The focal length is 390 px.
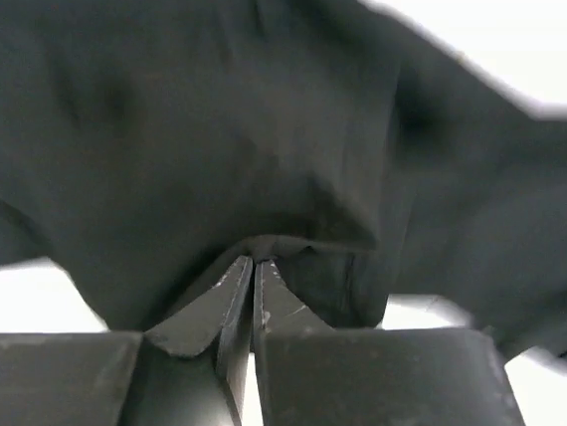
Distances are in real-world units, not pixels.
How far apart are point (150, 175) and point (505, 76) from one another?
1.053 ft

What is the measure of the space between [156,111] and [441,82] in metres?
0.193

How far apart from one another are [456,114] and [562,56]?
0.196m

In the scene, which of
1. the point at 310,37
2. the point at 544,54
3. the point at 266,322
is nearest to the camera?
the point at 266,322

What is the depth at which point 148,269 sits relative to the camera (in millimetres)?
218

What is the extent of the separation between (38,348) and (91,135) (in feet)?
0.739

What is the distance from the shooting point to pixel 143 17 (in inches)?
9.51

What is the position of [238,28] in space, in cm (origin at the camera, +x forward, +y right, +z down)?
(25.2, -2.9, -11.9)

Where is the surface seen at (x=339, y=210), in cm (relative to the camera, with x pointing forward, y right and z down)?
(24.2, 3.5, -0.1)

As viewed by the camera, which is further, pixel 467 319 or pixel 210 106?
pixel 467 319

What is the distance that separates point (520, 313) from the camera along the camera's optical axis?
0.278 m

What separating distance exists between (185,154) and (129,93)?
0.168ft

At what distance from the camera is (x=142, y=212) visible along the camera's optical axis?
0.223 meters

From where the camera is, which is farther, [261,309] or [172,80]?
[172,80]

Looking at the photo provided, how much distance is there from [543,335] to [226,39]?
11.81 inches

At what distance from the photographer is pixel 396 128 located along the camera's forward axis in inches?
10.64

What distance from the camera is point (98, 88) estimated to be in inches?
9.20

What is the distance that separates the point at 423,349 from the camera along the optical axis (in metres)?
0.033

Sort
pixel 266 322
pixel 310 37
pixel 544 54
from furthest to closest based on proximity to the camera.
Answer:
pixel 544 54 → pixel 310 37 → pixel 266 322

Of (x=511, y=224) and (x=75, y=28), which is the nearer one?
(x=75, y=28)

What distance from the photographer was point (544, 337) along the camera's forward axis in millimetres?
277

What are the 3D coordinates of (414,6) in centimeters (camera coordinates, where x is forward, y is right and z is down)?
(34.0, 11.3, -17.8)

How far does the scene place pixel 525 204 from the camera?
0.279 metres
